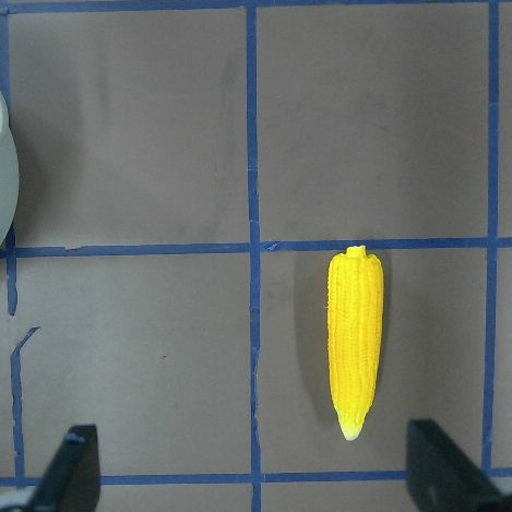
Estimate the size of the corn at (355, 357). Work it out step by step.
Actual size ~ 18.5 cm
Opposite edges: (355, 247), (355, 438)
Apparent size = 438 - 247 = 191 px
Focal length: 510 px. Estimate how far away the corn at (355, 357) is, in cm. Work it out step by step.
Depth = focal length * actual size / apparent size = 510 * 18.5 / 191 = 49.4 cm
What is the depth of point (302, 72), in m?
0.490
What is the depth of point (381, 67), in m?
0.488
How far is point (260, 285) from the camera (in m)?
0.505
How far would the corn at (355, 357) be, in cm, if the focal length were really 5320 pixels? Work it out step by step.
Depth = focal length * actual size / apparent size = 5320 * 18.5 / 191 = 515.3 cm
